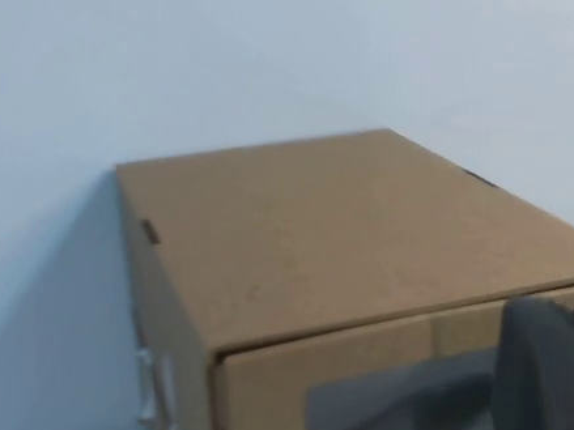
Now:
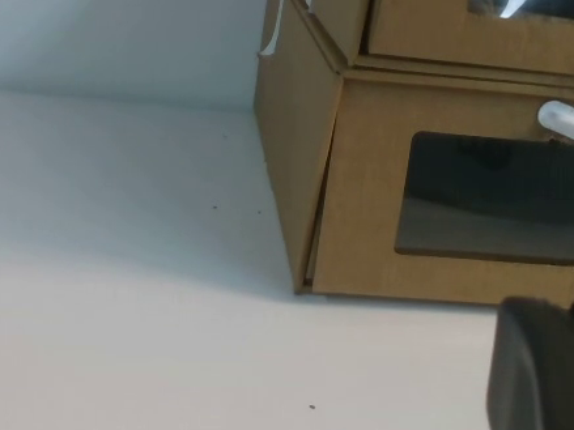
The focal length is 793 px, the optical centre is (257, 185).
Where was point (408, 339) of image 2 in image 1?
out of view
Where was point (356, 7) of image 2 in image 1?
out of view
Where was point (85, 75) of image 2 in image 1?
out of view
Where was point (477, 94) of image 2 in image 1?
out of view
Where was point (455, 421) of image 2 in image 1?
out of view
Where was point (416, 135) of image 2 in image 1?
out of view
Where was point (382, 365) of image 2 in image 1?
out of view
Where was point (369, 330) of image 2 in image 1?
out of view
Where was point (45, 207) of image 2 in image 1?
out of view
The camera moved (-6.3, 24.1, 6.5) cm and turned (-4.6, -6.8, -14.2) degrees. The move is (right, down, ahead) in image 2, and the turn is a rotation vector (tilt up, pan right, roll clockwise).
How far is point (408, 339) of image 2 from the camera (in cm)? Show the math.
Match in image 1: out of view, so can't triangulate
Estimated depth ≈ 45.5 cm
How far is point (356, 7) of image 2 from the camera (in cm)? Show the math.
Match in image 1: out of view, so can't triangulate
Estimated depth ≈ 41.9 cm
